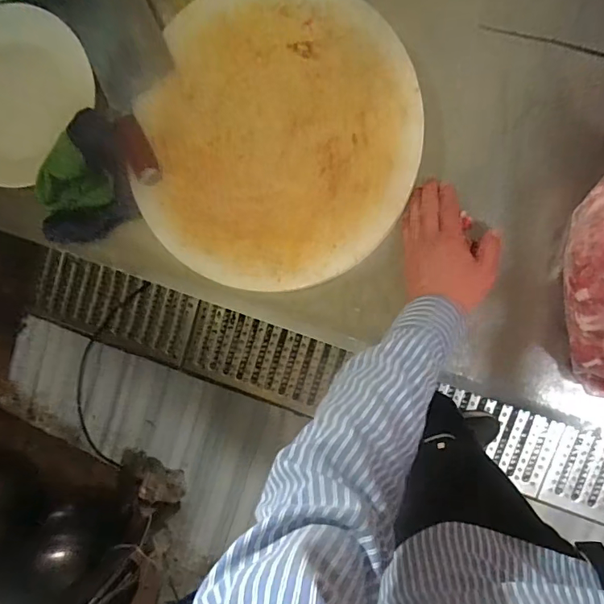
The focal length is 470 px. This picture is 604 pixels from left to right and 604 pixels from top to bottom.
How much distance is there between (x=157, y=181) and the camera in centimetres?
63.1

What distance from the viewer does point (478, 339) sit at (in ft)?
1.911

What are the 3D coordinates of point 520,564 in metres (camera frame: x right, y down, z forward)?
(0.240, 0.289, 0.473)

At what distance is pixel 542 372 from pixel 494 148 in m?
0.288

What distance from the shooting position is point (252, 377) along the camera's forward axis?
1.479 meters

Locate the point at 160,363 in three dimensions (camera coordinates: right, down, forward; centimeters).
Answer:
(-46.4, 20.9, 156.3)

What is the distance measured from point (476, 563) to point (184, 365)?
47.62 inches

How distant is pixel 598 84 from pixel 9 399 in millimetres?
1828

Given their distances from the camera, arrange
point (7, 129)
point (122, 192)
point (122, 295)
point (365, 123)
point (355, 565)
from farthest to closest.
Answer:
1. point (122, 295)
2. point (7, 129)
3. point (122, 192)
4. point (365, 123)
5. point (355, 565)

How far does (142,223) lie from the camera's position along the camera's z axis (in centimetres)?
67.2

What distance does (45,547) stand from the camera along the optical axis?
57.17 inches

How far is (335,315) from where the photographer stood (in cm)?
64.8

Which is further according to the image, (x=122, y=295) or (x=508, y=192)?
(x=122, y=295)

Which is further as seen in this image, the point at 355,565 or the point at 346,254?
the point at 346,254

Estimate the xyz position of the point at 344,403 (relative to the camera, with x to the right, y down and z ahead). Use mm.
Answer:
(39, 93, 417)

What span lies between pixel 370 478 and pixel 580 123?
1.619 ft

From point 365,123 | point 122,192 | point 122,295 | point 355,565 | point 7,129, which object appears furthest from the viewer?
point 122,295

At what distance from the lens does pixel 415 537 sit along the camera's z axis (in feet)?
1.676

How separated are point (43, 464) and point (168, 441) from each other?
16.87 inches

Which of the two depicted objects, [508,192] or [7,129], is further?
[7,129]

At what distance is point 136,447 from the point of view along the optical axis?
5.009ft

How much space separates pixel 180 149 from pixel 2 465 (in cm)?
136.3

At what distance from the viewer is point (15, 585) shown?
4.598 feet
